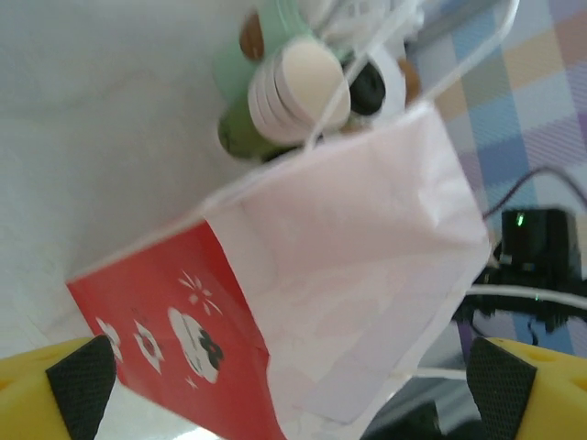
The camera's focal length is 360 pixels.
What lateral offset separates the bag at (215, 316) from the gripper's fingertips? Roughly is fine.
3 centimeters left
How far does the hand need to go straight ahead to be even with the bag at (215, 316)? Roughly is fine.
5 centimeters
